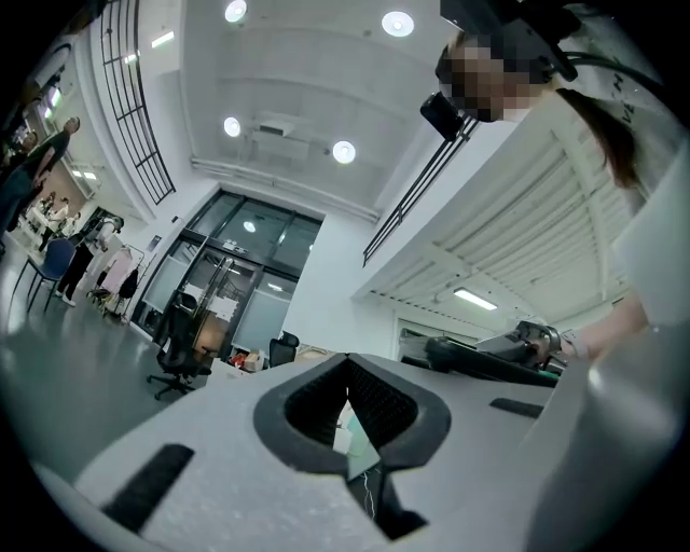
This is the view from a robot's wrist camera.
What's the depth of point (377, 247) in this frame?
The depth is 125.9 in.

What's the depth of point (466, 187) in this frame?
The depth is 43.8 in.

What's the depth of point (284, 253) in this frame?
The depth is 146.5 in.

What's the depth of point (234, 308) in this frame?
The depth is 116.0 in.

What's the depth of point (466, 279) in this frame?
The depth is 95.7 in.

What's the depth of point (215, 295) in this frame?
The depth is 114.0 in.

